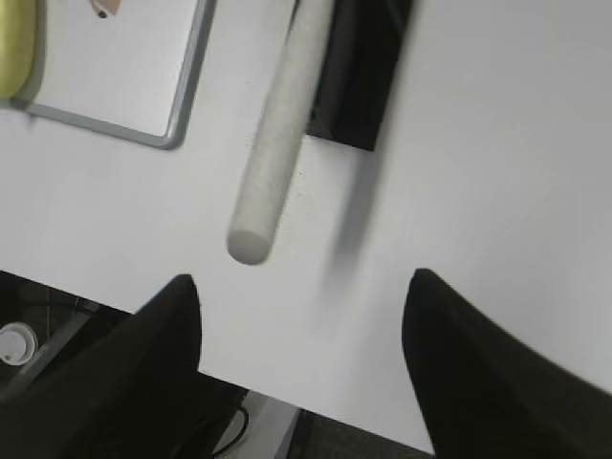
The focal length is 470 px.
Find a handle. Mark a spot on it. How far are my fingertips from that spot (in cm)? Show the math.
Where the fingertips would meet: at (303, 310), depth: about 12.1 cm
Handle: at (271, 167), depth: about 18.2 cm
Forward = object depth - fingertip depth = 18.2 - 12.1 = 6.1 cm
Right of the fingertips: about -1.3 cm
Down from the fingertips: about -4.3 cm
Straight-line distance = sqrt(forward^2 + right^2 + down^2) = sqrt(6.1^2 + (-1.3)^2 + (-4.3)^2) = 7.6 cm
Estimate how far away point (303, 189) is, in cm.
33.0
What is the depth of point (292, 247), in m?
0.331
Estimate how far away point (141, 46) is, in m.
0.335
